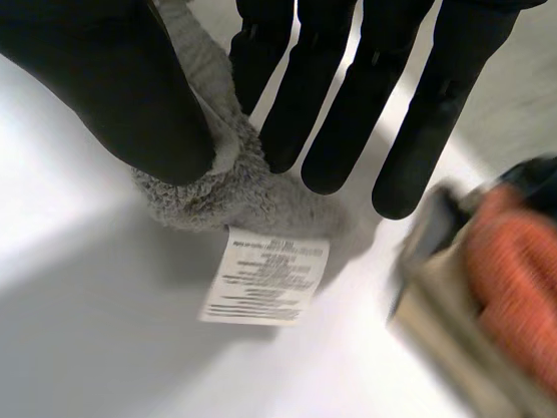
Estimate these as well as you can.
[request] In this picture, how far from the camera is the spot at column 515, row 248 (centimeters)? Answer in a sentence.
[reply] The distance from the camera to the spot at column 515, row 248 is 20.6 cm.
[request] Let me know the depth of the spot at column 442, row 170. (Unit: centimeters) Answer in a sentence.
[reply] The range from the camera to the spot at column 442, row 170 is 53.6 cm.
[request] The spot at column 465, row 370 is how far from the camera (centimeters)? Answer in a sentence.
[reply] The camera sees the spot at column 465, row 370 at a depth of 24.9 cm.
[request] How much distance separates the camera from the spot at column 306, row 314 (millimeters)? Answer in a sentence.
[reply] In camera coordinates, the spot at column 306, row 314 has a depth of 227 mm.
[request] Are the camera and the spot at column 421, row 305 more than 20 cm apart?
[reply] yes
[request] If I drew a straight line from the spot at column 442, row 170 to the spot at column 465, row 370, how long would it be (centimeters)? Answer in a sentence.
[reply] A straight line from the spot at column 442, row 170 to the spot at column 465, row 370 would be 34.1 cm long.
